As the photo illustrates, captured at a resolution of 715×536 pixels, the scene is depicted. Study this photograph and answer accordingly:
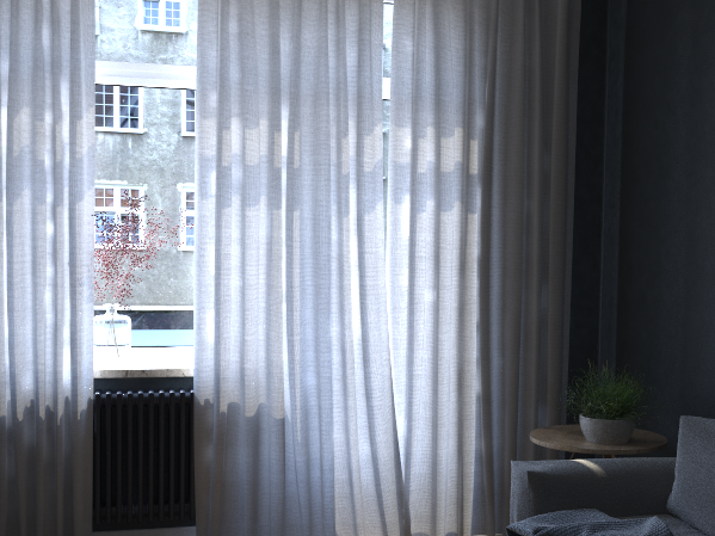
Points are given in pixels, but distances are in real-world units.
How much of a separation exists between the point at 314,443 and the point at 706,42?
8.18 ft

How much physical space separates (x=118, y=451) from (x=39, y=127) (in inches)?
57.5

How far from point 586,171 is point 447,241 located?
0.91m

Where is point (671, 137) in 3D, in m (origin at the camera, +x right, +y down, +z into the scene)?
(1.41, -0.59, 4.70)

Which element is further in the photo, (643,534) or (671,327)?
(671,327)

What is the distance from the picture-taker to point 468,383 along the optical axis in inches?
199

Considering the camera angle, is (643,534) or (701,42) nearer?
(643,534)

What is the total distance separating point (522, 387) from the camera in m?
5.15

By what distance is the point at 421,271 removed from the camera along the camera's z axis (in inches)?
196

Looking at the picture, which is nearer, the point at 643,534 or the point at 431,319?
the point at 643,534

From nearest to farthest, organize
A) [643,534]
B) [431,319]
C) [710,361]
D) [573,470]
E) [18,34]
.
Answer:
1. [643,534]
2. [573,470]
3. [710,361]
4. [18,34]
5. [431,319]

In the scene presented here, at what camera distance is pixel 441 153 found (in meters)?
4.99

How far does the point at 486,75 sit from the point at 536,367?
1426mm

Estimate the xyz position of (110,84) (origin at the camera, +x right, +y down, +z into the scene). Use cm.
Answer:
(-116, -86, 510)

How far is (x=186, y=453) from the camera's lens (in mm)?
5015

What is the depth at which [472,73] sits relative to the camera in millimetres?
5008

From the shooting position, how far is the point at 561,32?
509 centimetres

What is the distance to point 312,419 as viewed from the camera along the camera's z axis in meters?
4.94

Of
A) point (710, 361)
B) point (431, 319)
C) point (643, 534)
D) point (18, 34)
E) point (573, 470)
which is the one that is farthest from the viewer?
point (431, 319)

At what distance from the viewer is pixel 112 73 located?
5083mm

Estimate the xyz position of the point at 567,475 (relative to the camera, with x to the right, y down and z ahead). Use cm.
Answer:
(80, 79, 397)

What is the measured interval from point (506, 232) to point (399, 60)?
0.96m

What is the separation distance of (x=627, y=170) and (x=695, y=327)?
1.00m
